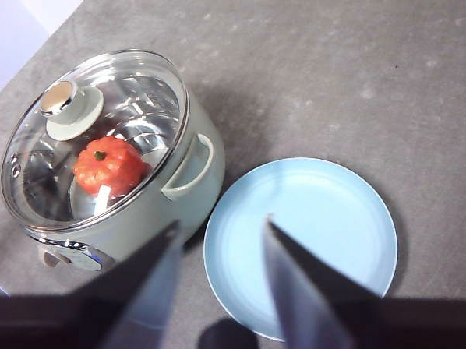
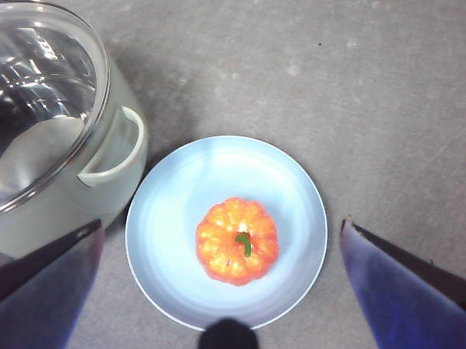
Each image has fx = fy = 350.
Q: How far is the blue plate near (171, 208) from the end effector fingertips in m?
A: 0.260
